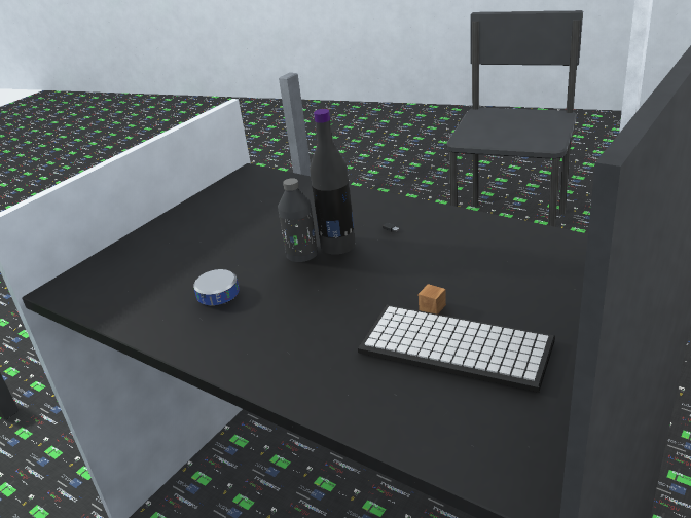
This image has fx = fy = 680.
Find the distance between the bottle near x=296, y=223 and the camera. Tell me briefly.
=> Close to 1.38 m.
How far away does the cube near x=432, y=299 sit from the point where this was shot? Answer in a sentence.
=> It's 1.21 m away.
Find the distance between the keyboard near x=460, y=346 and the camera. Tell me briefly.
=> Around 1.12 m.
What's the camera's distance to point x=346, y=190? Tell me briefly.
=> About 1.38 m from the camera.
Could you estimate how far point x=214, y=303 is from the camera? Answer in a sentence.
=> It's 1.32 m away.
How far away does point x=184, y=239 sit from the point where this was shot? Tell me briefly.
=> About 1.56 m.
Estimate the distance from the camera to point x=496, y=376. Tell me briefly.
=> Close to 1.06 m.
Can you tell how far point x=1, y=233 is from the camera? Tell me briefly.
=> Approximately 1.35 m.
